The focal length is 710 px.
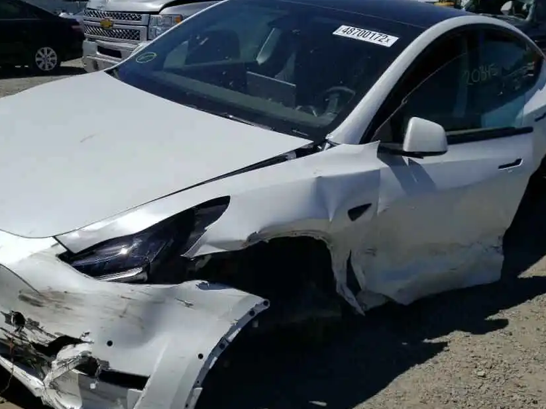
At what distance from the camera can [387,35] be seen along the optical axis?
150 inches

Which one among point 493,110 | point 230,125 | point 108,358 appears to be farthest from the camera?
point 493,110

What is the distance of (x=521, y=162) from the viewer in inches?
166

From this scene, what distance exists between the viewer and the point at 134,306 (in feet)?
8.16

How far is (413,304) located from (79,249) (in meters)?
2.19

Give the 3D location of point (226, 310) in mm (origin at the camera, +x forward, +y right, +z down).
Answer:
(2615, -172, 386)

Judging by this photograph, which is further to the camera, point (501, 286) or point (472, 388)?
point (501, 286)

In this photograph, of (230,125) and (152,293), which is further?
(230,125)

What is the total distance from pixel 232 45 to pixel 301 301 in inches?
69.5

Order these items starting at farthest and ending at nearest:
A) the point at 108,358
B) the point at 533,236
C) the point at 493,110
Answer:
the point at 533,236 > the point at 493,110 > the point at 108,358

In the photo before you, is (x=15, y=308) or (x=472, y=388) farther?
(x=472, y=388)

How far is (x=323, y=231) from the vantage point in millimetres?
3039

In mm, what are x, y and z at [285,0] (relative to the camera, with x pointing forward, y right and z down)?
(4438, 82, -1287)

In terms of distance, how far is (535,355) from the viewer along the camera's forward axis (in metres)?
3.72

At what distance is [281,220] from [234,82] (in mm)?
1295

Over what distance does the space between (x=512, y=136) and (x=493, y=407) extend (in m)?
1.71

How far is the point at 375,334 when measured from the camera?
3.73 metres

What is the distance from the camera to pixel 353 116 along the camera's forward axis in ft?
11.1

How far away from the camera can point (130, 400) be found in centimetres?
249

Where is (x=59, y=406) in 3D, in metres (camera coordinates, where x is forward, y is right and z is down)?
(2.53, -0.76, 0.72)

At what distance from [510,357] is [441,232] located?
0.71 m

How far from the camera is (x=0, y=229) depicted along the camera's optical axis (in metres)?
2.64

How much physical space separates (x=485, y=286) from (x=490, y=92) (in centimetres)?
118
